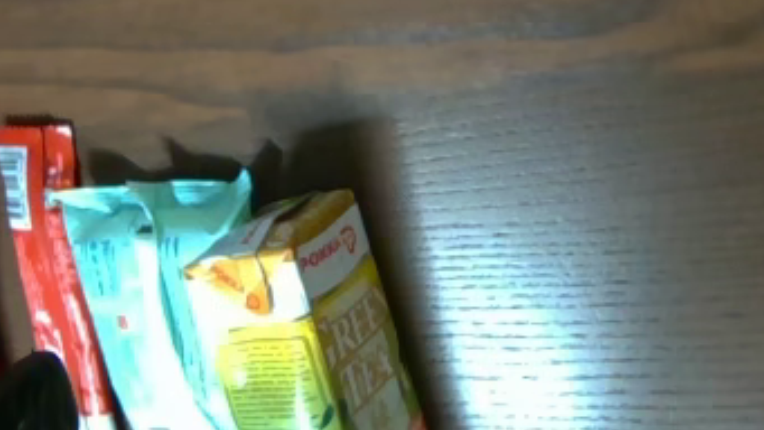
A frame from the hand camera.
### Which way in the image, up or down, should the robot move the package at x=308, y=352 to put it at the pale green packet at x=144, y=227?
Up

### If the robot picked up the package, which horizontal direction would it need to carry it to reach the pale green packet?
Left

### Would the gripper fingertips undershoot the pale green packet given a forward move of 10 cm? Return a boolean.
True

